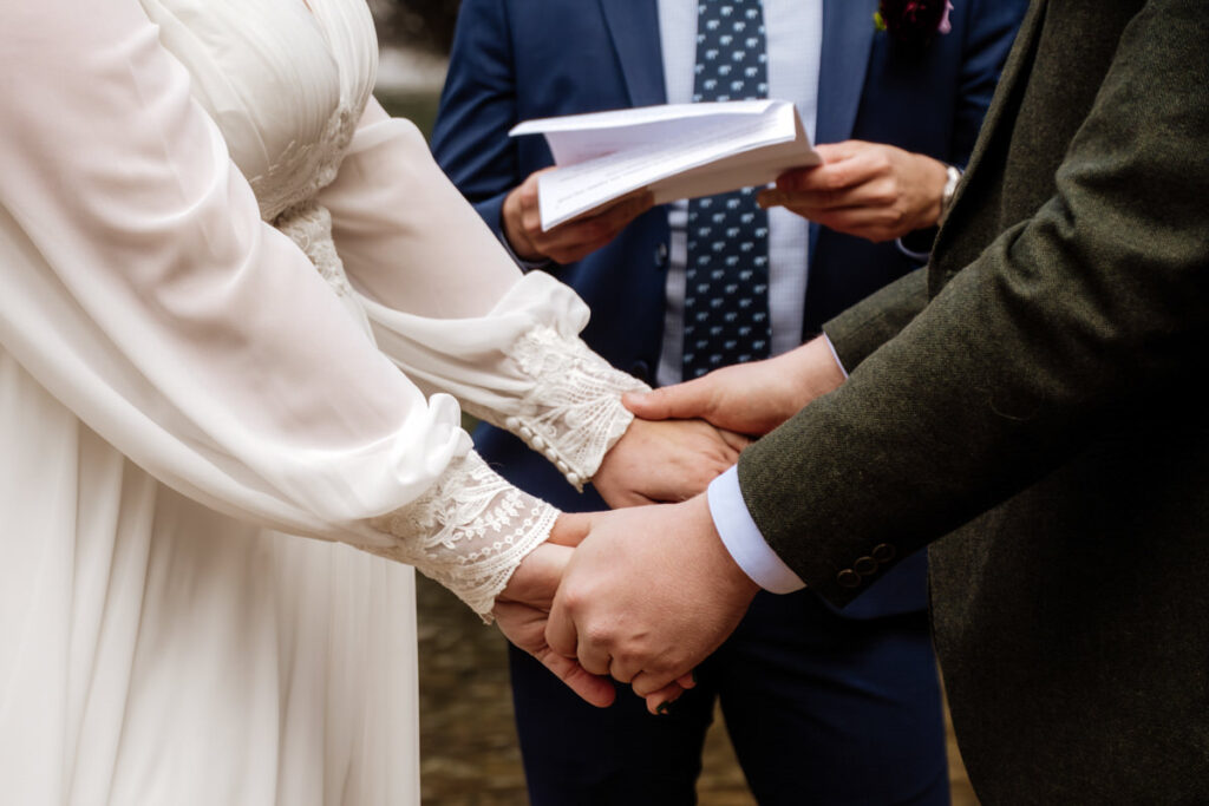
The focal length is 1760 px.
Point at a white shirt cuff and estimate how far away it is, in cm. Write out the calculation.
Position in the image: (747, 537)
Edge pixels: (712, 482), (783, 592)
Apparent size = sqrt((783 - 712)^2 + (592 - 482)^2) = 131 px
Real size ≈ 10.1 cm
Distance = focal length * real size / apparent size = 1760 * 10.1 / 131 = 135.7 cm
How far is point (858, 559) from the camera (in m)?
1.296
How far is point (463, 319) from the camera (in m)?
1.557
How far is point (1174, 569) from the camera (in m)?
1.204
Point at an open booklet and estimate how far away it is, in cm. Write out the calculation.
Position in the image: (666, 152)
Edge pixels: (538, 179), (804, 136)
Apparent size = sqrt((804 - 538)^2 + (179 - 136)^2) = 269 px
Real size ≈ 23.7 cm
Distance = focal length * real size / apparent size = 1760 * 23.7 / 269 = 155.1 cm
